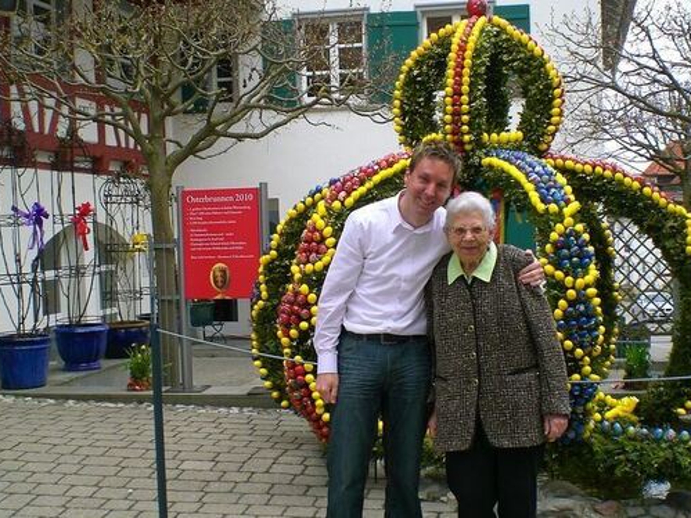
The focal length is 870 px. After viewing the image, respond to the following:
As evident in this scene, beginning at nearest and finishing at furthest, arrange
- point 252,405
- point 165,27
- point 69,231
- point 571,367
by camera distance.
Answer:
point 571,367
point 252,405
point 165,27
point 69,231

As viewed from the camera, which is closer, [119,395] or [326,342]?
[326,342]

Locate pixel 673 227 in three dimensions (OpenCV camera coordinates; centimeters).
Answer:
(181, -17, 471)

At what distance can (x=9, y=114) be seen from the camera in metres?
11.0

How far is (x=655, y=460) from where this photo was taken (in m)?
4.45

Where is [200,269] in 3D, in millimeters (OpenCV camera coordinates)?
(-1349, 97, 8162)

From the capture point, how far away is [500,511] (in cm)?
320

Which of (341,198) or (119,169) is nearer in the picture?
(341,198)

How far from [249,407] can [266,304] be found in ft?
9.35

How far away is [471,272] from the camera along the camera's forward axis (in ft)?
10.3

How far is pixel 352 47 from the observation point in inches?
527

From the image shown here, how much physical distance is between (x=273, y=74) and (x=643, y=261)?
16.1ft

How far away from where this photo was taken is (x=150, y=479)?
565 cm

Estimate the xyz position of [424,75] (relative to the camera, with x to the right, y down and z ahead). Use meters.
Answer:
(0.47, -1.10, 5.17)

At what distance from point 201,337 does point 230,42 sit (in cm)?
591

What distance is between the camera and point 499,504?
3.20 meters

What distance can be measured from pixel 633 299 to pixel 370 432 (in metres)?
8.12

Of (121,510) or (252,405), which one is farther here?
(252,405)

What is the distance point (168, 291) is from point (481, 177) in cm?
447

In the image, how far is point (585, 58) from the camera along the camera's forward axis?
1211cm

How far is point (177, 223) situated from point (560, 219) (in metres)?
4.72

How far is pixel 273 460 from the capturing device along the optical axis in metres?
6.10

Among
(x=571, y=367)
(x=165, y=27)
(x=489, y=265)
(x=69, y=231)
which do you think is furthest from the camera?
(x=69, y=231)
